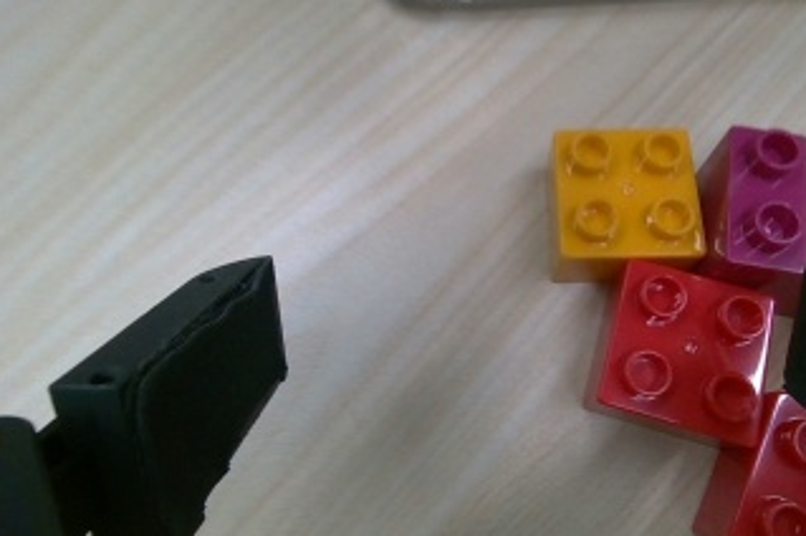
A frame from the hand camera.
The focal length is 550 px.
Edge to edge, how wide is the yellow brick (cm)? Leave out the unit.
3.2
